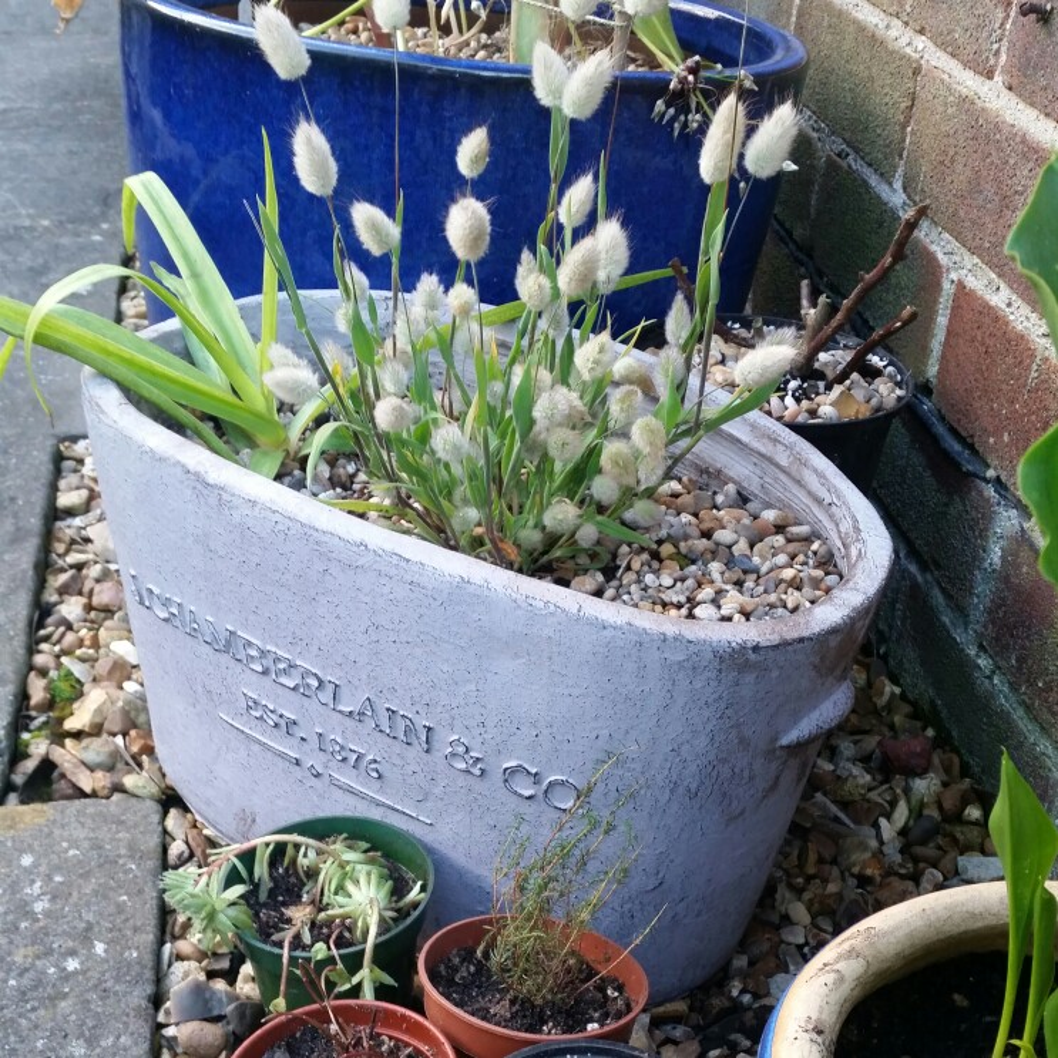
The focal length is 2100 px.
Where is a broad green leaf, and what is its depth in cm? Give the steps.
Location: (194, 266)
Opposite edges: (138, 174), (254, 372)
Apparent size = √((254 - 138)² + (372 - 174)²) = 229 px
Actual size ≈ 12.8 cm
Depth = focal length × actual size / apparent size = 2100 × 12.8 / 229 = 117.4 cm
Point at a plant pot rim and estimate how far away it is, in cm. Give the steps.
Location: (533, 587)
Opposite edges: (88, 405), (886, 575)
Apparent size = √((886 - 88)² + (575 - 405)²) = 816 px
Actual size ≈ 39.7 cm
Depth = focal length × actual size / apparent size = 2100 × 39.7 / 816 = 102.2 cm
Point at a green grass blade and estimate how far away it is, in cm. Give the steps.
Location: (269, 268)
Opposite edges: (261, 373), (266, 134)
Apparent size = √((266 - 261)² + (373 - 134)²) = 239 px
Actual size ≈ 13.4 cm
Depth = focal length × actual size / apparent size = 2100 × 13.4 / 239 = 117.7 cm
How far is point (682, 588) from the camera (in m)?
1.090
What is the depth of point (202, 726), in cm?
115.2
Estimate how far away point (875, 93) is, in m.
1.367
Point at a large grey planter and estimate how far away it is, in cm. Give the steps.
Location: (477, 677)
Opposite edges: (130, 597), (813, 756)
Apparent size = √((813 - 130)² + (756 - 597)²) = 701 px
Actual size ≈ 34.7 cm
Depth = focal length × actual size / apparent size = 2100 × 34.7 / 701 = 104.0 cm
